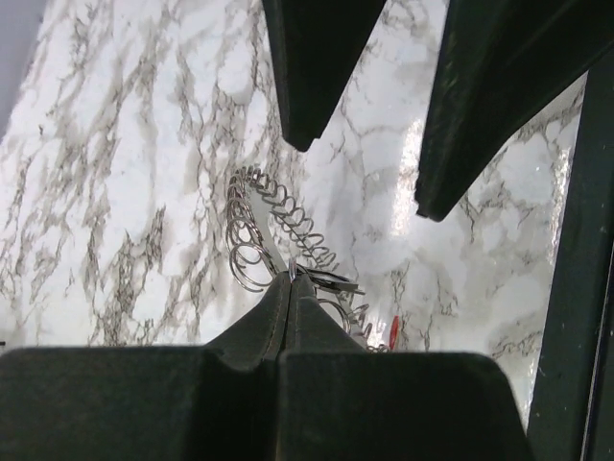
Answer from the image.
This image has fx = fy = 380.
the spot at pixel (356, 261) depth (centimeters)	33.3
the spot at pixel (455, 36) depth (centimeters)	7.3
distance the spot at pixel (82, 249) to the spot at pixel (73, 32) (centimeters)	32.5
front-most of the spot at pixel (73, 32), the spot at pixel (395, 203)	spot at pixel (395, 203)
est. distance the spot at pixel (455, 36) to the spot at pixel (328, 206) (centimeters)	27.9
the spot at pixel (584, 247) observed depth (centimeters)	27.8
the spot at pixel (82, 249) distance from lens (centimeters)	44.8
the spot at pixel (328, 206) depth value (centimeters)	35.1
